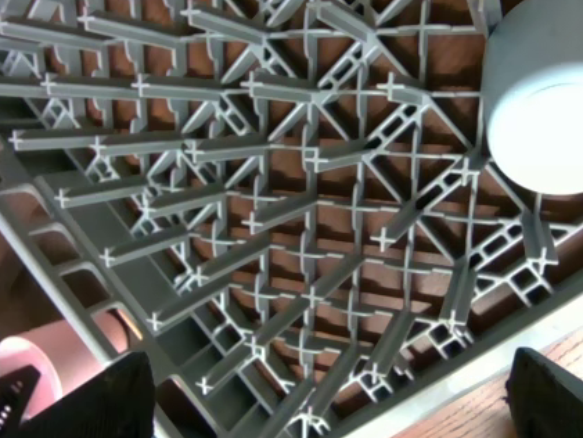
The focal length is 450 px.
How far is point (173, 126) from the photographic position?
371mm

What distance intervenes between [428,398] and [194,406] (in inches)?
7.17

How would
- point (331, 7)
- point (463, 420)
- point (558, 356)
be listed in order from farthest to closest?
1. point (463, 420)
2. point (558, 356)
3. point (331, 7)

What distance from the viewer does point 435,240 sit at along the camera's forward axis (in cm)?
28.5

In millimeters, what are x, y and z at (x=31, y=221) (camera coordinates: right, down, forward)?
(-193, 2, 353)

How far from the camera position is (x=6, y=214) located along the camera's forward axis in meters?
0.344

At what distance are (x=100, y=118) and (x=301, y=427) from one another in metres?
0.311

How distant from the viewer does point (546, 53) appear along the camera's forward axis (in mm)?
161

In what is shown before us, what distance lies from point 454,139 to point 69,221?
300 millimetres

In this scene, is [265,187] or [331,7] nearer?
[331,7]

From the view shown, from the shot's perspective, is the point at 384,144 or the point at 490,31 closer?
the point at 490,31

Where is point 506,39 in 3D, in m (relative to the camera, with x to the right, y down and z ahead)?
(0.098, -0.082, 0.196)

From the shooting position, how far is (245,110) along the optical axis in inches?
13.08

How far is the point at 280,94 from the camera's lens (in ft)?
0.856

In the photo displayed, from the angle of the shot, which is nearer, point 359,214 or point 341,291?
point 359,214

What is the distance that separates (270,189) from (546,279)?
20.1 cm

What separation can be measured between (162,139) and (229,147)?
0.267 feet

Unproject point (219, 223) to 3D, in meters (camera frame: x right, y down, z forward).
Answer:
(-0.055, 0.004, 0.359)

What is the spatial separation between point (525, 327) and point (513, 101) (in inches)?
6.22

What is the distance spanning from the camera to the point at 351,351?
0.326m

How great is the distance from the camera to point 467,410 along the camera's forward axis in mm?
316

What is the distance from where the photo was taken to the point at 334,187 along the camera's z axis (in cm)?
31.8

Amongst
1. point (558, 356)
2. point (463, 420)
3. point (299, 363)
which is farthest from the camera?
point (299, 363)
